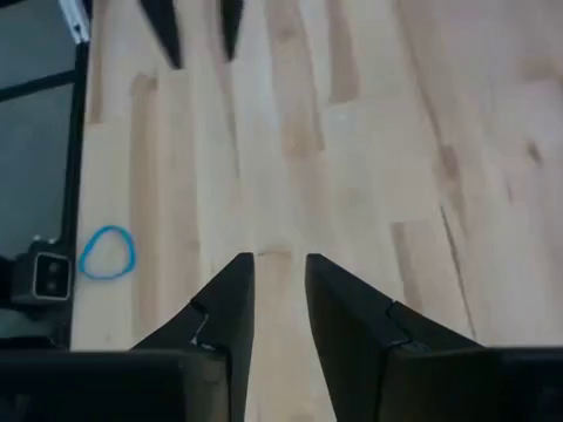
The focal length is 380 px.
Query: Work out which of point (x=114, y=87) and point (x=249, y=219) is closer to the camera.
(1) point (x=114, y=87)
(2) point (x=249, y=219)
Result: (2)
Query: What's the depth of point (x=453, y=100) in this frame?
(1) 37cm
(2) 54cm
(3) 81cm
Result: (1)
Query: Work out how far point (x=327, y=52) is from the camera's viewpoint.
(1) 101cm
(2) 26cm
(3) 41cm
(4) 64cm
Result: (3)
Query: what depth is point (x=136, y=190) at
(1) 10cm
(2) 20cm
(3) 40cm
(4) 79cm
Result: (3)
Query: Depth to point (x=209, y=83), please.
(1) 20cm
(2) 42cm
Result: (2)
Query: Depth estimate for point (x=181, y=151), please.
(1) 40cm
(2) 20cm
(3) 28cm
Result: (1)
